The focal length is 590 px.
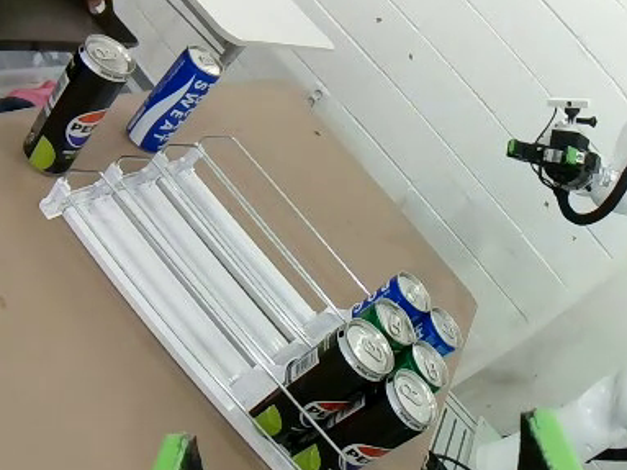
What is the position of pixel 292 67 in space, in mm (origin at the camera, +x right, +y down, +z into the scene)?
(-86, -619, 2145)

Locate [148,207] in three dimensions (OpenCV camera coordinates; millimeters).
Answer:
(-177, -30, 616)

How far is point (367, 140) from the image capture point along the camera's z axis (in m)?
2.101

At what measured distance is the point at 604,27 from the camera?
5.532 ft

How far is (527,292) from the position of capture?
1.992 meters

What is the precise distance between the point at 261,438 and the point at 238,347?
10.1 cm

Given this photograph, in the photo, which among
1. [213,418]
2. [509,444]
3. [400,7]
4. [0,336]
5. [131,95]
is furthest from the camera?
[400,7]

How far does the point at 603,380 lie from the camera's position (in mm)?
919

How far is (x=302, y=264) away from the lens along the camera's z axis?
2.533ft

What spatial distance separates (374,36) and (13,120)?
163.8 centimetres

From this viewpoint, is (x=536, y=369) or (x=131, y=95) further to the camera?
(x=536, y=369)

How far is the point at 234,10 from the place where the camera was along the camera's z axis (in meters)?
1.251

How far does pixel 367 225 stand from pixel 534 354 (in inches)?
53.44

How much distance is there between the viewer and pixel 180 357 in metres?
0.516

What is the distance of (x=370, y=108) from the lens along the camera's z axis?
6.787 ft

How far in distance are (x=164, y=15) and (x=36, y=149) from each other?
207.0 centimetres

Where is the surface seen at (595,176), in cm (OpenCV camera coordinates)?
(44.7, -9.7, 86.9)

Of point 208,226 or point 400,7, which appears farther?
point 400,7

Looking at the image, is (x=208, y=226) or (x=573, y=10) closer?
(x=208, y=226)

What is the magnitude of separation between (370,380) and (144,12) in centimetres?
236.7

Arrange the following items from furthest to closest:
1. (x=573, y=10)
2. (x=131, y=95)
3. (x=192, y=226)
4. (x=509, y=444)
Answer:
1. (x=573, y=10)
2. (x=509, y=444)
3. (x=131, y=95)
4. (x=192, y=226)

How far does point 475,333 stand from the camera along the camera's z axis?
2118 mm

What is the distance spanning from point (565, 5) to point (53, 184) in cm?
173.9
